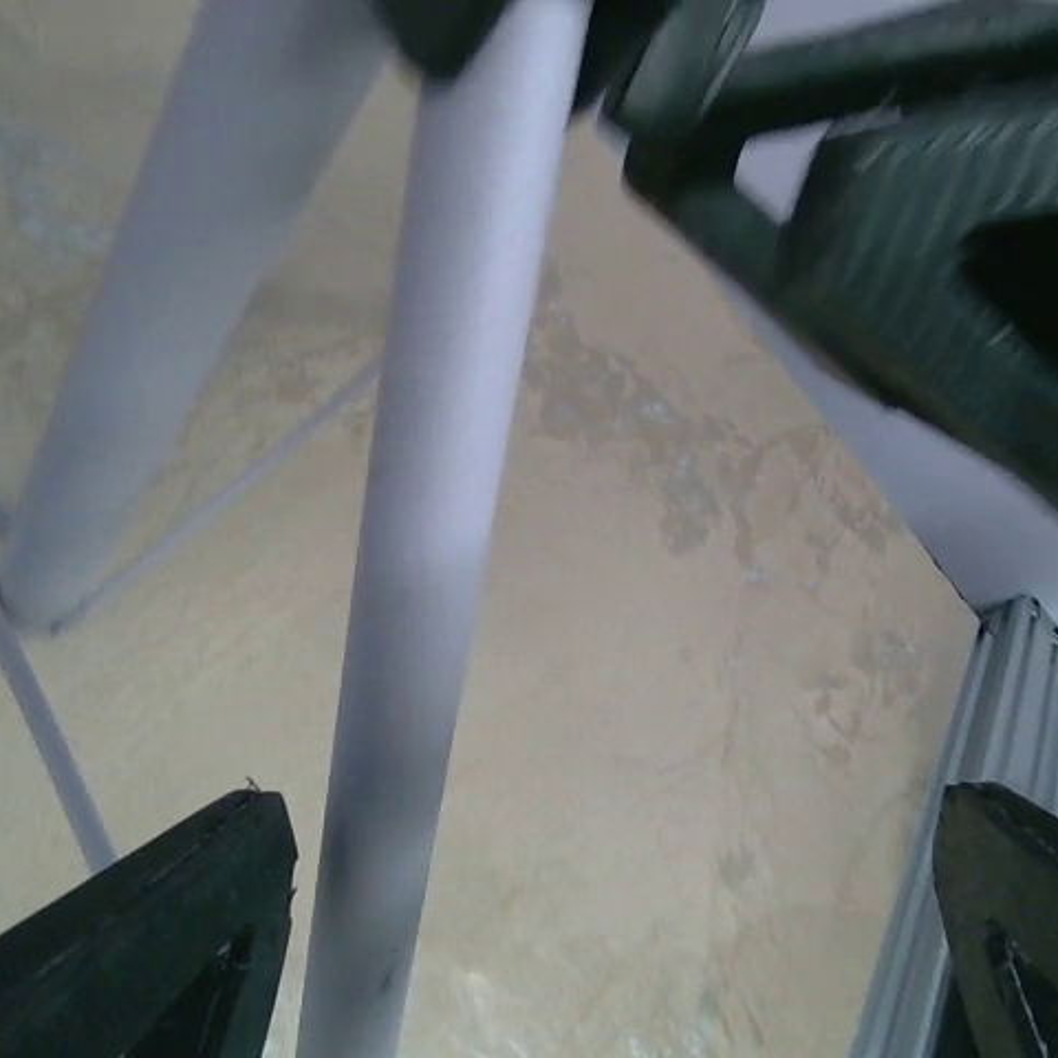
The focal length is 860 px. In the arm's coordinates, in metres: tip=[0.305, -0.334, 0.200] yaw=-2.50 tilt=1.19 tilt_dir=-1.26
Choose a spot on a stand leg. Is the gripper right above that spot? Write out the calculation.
Stand leg: at (488, 148)
Going straight down, the gripper lands at: (153, 1011)
Gap right in the image: about -0.042 m (measured parallel to the ground, though from here the point appears right of the landing spot)
Gap up in the image: about 0.045 m
Image right, in the arm's axes = (cos(yaw), sin(yaw)) = (cos(-2.50), sin(-2.50)) = (-0.801, -0.598)
Image up, in the arm's axes = (-sin(yaw), cos(yaw)) = (0.598, -0.801)
Move = gap right * image right + gap up * image up = -0.042 * (-0.801, -0.598) + 0.045 * (0.598, -0.801) = (0.061, -0.011) m
New position = tip + move = (0.305, -0.334) + (0.061, -0.011) = (0.366, -0.345) m
Length of the move = sqrt(0.061^2 + (-0.011)^2) = 0.062 m
Lined up (within 0.02 m)? 0.062 >= 0.02, so no
